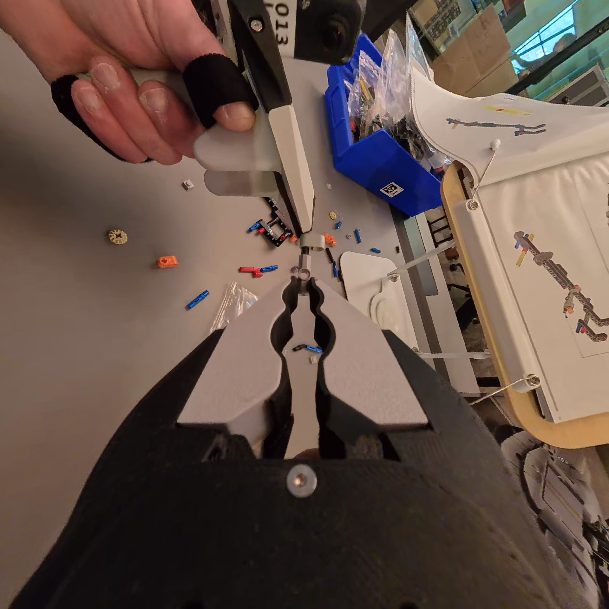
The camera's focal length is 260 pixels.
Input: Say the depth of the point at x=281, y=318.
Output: 10.1cm
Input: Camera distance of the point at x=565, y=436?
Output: 25.6cm
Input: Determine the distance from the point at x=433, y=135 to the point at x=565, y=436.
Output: 39.0cm
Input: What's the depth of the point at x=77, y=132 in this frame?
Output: 21.7cm
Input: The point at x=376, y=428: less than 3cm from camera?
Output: no
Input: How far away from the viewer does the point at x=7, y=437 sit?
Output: 15.2cm
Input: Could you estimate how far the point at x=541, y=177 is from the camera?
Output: 28.5cm
